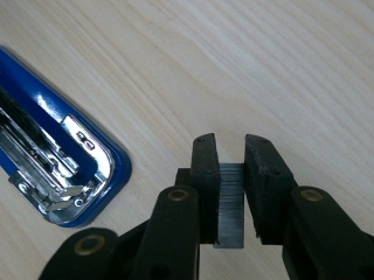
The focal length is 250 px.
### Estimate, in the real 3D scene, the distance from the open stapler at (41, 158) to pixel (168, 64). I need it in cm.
~9.5 cm

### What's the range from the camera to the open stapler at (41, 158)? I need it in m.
~0.155 m

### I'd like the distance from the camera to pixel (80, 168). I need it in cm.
~15.3 cm

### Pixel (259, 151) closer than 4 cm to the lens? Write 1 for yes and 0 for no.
0

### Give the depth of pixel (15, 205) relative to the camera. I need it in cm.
~17.1 cm

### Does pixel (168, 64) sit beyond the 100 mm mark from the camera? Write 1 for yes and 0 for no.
1

